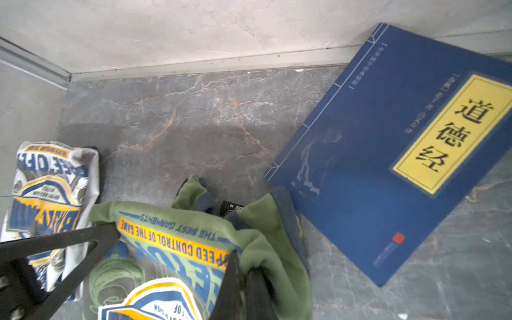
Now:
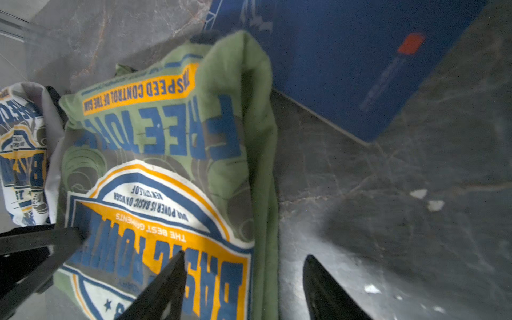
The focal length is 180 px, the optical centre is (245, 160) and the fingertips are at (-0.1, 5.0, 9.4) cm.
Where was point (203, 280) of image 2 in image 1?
out of view
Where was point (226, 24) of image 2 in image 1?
[286, 176]
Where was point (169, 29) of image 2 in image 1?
[234, 152]
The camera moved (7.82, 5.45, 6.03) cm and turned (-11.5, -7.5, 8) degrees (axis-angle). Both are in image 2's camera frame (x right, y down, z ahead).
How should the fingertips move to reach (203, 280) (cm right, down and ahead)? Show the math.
Match in image 1: out of view, so can't triangulate
Depth ≈ 10.8 cm
Right of the camera ≈ -2.5 cm
Down from the camera ≈ 6.8 cm
Offset = (right, down, depth) - fingertips = (-2.5, 6.8, 10.8) - (-0.1, 5.0, 9.4) = (-2.4, 1.8, 1.4) cm
If I closed now, would that point be between the fingertips? no
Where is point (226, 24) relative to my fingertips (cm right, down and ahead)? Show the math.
Match in image 1: (286, 176)
Lens distortion: small, but non-square pixels can throw off triangulation
Depth ≈ 11.7 cm
Right of the camera ≈ -1.2 cm
Down from the camera ≈ -8.3 cm
Offset = (right, down, depth) - fingertips = (-1.2, -8.3, 11.7) - (-0.1, 5.0, 9.4) = (-1.1, -13.3, 2.3) cm
If I closed now, would that point be between the fingertips? no
